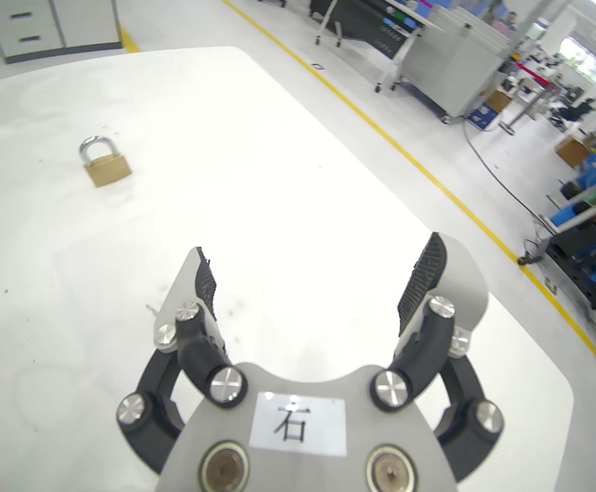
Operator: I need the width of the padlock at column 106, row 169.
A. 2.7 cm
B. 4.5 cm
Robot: B.
